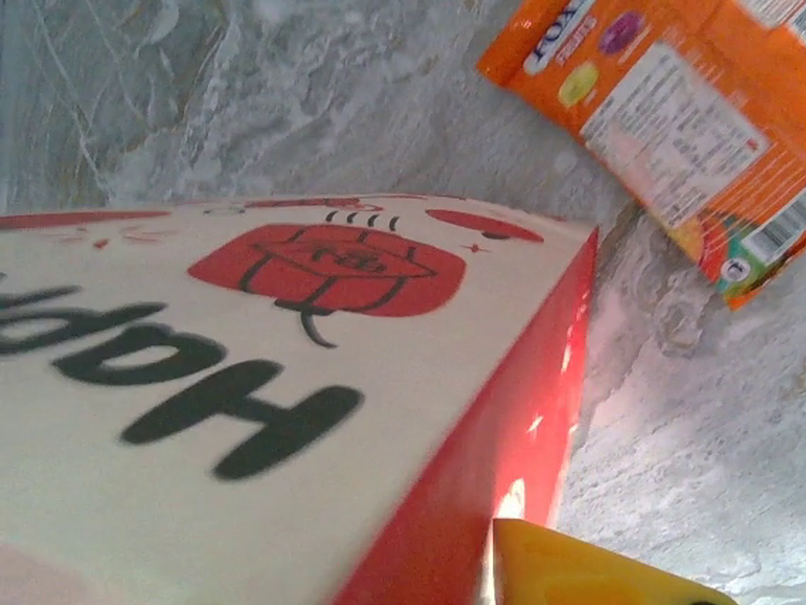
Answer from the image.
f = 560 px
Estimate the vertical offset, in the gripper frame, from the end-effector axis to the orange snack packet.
up 6.3 centimeters
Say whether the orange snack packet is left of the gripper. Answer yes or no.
no
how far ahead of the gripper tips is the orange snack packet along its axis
16.1 centimeters
